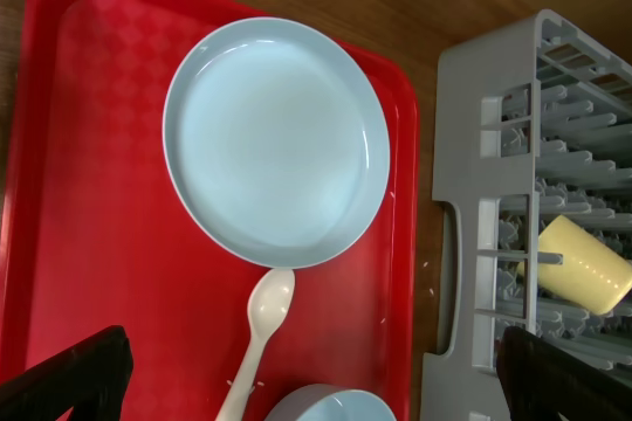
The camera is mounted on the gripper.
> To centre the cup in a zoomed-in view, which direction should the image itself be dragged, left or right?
Left
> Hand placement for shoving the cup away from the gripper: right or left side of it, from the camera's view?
Left
